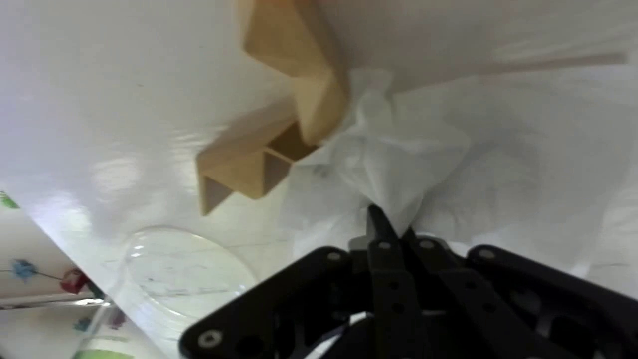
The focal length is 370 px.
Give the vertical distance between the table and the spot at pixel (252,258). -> 0.0 centimetres
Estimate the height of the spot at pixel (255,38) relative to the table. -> 2.1 centimetres
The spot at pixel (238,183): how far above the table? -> 2.0 centimetres
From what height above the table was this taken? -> 13.1 centimetres
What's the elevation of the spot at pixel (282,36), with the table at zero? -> 2.2 centimetres
